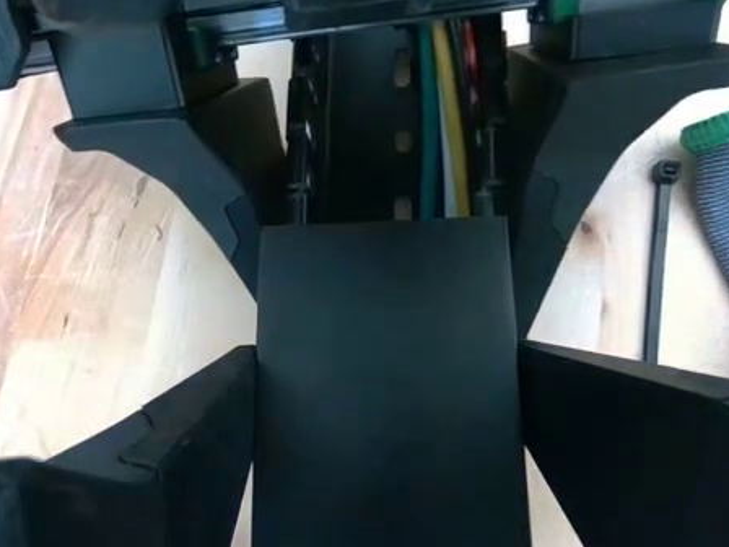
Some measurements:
Q: How far apart, point to point, are the spot at <298, 328> and the spot at <339, 515>? Answer in centimeters.
A: 3.5 centimeters
Q: Which is closer to the camera if you compare the spot at <558, 525> and the spot at <339, 515>?
A: the spot at <339, 515>
Q: Depth of the spot at <630, 292> from the viewer? Answer in centimeters.
A: 16.0 centimeters
Q: Depth reading at the spot at <33, 249>? Answer in centimeters.
A: 16.7 centimeters
Q: In this picture, how far from the camera is the spot at <298, 328>? Answer in centimeters.
A: 10.3 centimeters
Q: Under 20 centimeters from the camera, the spot at <578, 334>? (Y/N)
A: Y
Q: what is distance of the spot at <558, 222> to the camera
Answer in centimeters.
A: 11.0 centimeters
